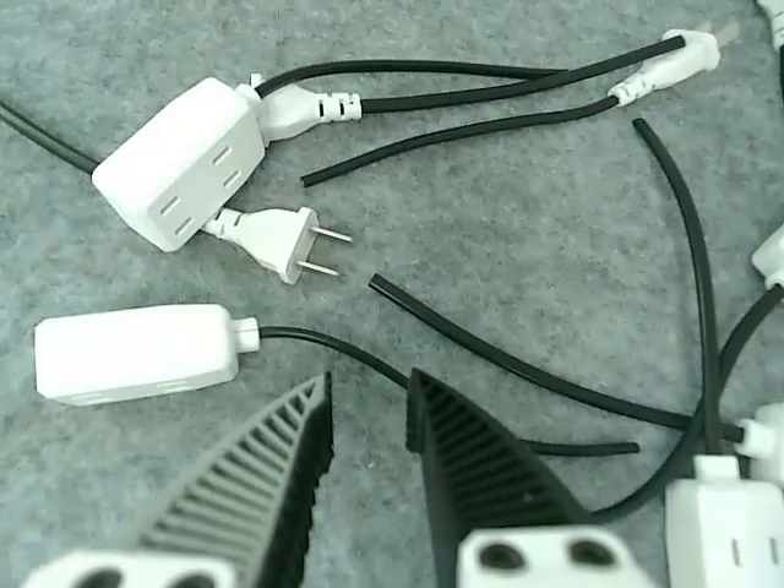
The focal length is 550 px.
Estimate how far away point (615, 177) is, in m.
0.217
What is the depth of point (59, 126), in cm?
19.9
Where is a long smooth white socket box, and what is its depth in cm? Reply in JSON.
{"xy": [136, 355], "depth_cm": 15.0}
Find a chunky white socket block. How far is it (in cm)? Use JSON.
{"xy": [185, 161], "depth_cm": 16.4}
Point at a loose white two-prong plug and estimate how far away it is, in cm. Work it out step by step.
Location: (276, 239)
Edge pixels: (261, 264), (295, 211)
Apparent size = √((295 − 261)² + (264 − 211)²) = 63 px
Physical size ≈ 2.1 cm
Distance = focal length × physical size ÷ apparent size = 550 × 2.1 ÷ 63 = 18.3 cm
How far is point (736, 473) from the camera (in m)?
0.170
